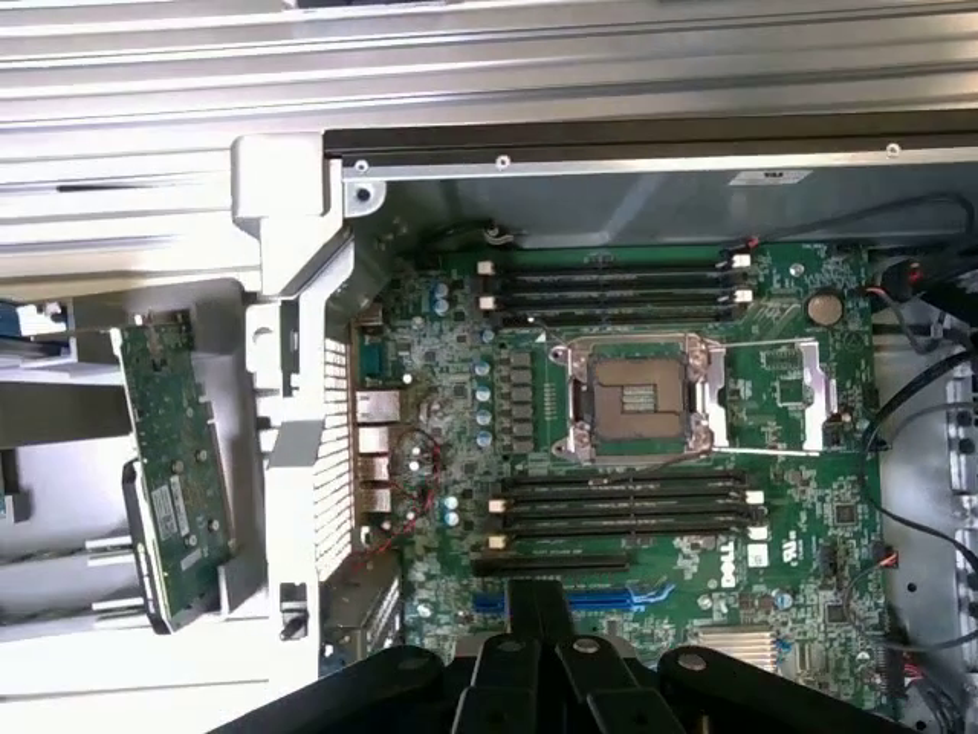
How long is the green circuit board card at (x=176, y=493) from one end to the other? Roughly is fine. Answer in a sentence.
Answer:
I make the green circuit board card at (x=176, y=493) about 156 mm.
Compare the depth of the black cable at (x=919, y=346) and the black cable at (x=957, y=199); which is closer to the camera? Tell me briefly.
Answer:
Looks like the black cable at (x=957, y=199).
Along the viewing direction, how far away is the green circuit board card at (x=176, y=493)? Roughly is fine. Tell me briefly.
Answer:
That's 311 mm.
